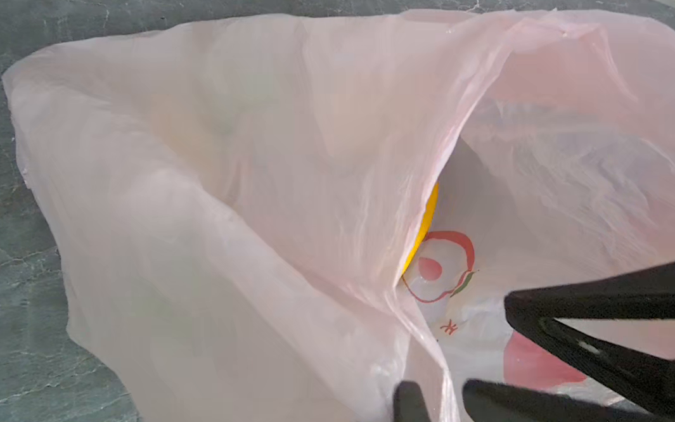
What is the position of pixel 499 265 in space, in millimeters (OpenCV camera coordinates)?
(127, 39, 321)

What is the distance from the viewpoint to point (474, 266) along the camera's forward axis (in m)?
0.328

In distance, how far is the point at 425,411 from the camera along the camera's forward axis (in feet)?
0.271

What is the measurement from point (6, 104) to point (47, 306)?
128mm

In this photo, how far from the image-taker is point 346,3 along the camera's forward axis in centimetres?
41.5

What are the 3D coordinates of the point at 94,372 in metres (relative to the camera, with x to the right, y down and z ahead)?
(-0.140, 0.087, 0.282)

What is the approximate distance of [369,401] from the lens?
92mm

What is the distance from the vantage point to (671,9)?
0.628 meters

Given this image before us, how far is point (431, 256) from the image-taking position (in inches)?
13.84

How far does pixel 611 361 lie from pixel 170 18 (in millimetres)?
370

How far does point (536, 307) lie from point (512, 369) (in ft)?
0.449

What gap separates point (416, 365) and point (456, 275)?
24.2cm

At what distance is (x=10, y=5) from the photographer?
12.76 inches

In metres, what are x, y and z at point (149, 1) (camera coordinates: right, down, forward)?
(-0.149, -0.159, 0.355)

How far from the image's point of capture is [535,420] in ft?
0.387

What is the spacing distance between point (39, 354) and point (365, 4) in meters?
0.368

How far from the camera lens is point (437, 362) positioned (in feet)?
0.358
